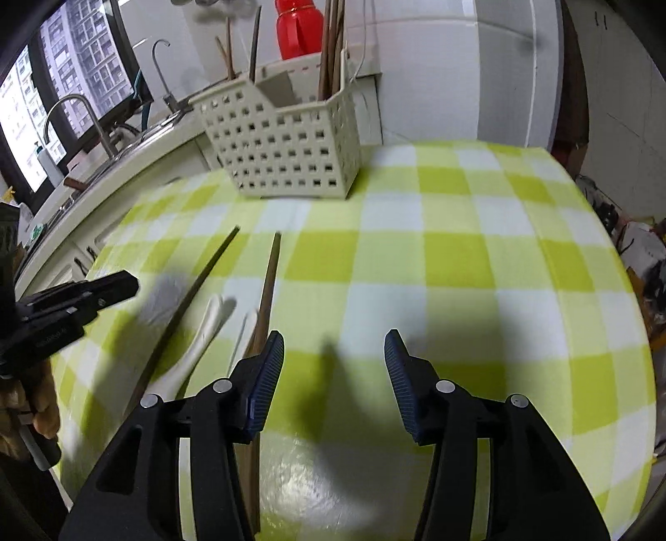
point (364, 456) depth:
12.0 cm
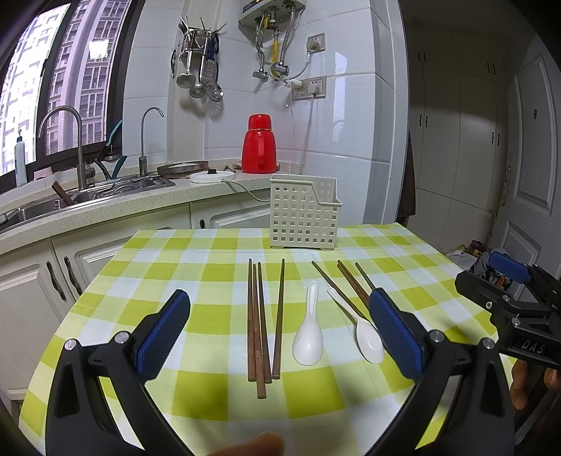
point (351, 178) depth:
69.2 cm
